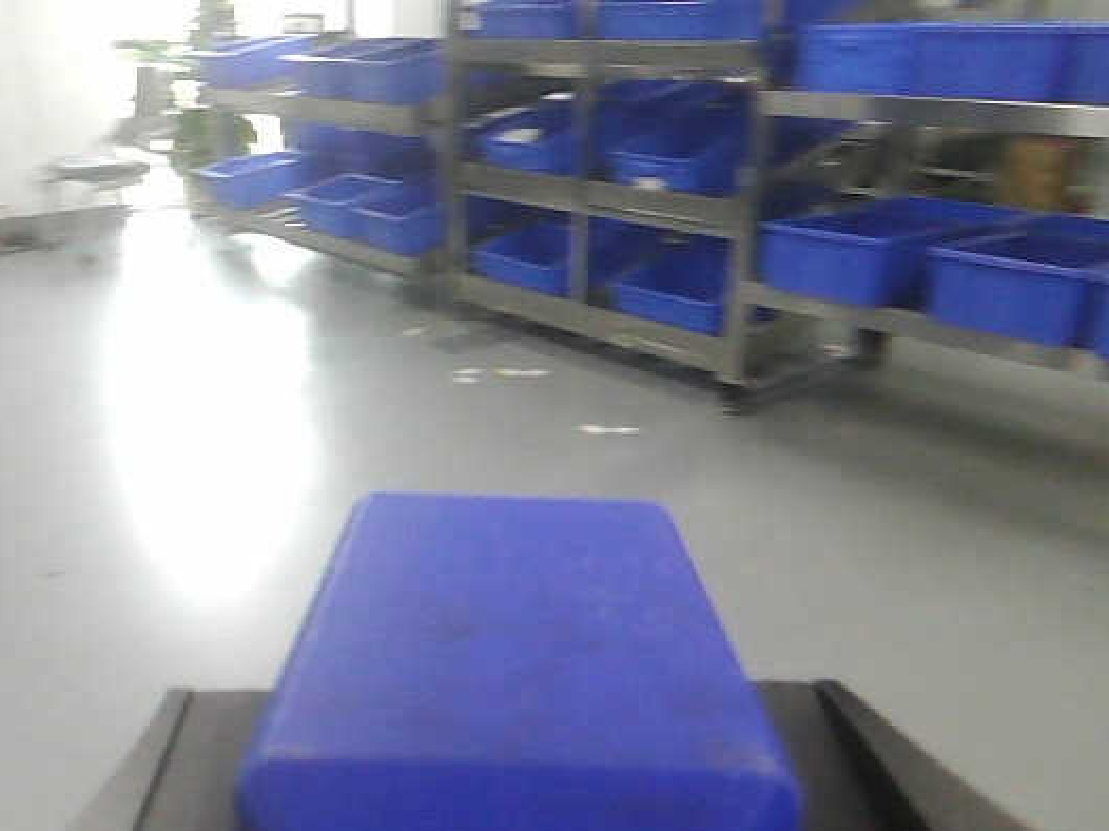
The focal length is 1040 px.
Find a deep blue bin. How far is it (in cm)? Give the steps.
Location: (519, 791)
Edges: (247, 754), (785, 754)
Size in the image = 785 - 247 = 538 px
True size ~ 4.1 cm
Depth = focal length * true size / size in the image = 1040 * 4.1 / 538 = 7.9 cm
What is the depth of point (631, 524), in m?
0.120
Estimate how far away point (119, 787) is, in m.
0.096
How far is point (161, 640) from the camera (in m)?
1.945
